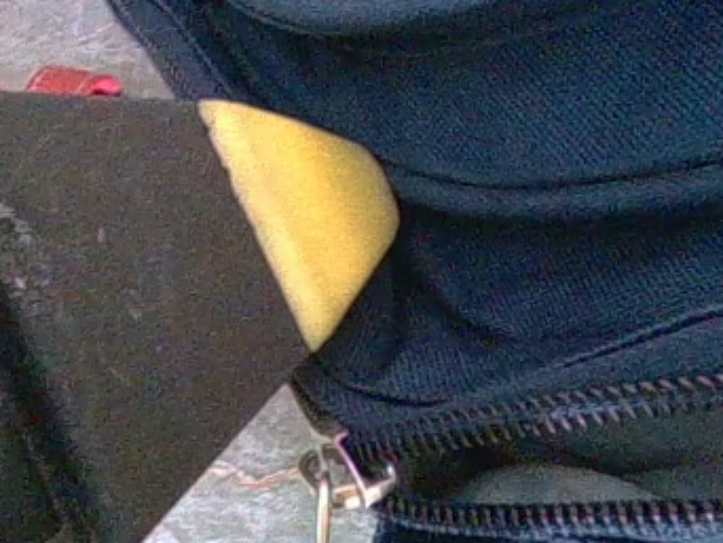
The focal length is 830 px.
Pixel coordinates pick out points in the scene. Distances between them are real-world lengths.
The spot at (436, 64) and the spot at (39, 480) are 9 cm apart.
The spot at (182, 375) lies at roughly 10 cm from the camera.
In this photo, of the spot at (39, 480) and the spot at (364, 334), the more distant one is the spot at (364, 334).
In the depth comparison of the spot at (127, 271) and the spot at (436, 64), the closer one is the spot at (127, 271).
The camera depth at the spot at (233, 244) is 10 cm.
The vector from the spot at (104, 457) to the spot at (127, 271) has a length of 2 cm.
From the viewpoint of this photo, the spot at (104, 457) is 9 cm away.
